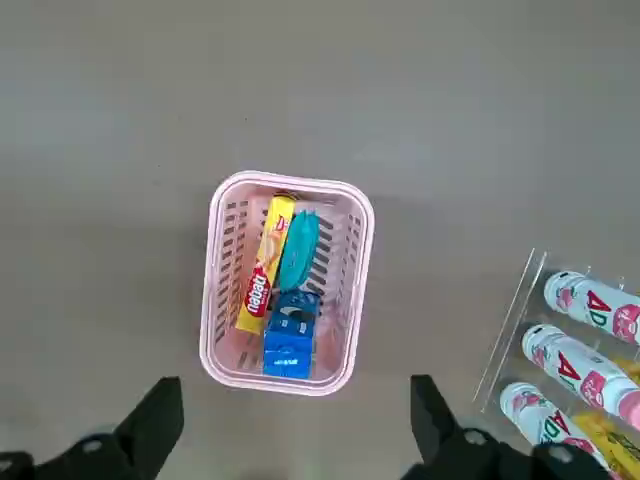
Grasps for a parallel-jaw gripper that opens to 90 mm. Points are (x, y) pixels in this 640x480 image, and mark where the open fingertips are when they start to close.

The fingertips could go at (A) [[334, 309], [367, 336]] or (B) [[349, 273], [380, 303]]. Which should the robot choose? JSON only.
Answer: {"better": "A", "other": "off_balance"}

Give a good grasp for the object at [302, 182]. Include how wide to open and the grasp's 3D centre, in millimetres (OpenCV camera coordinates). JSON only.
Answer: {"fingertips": [[341, 289], [369, 293]], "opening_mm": 36, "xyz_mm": [45, 66, 512]}

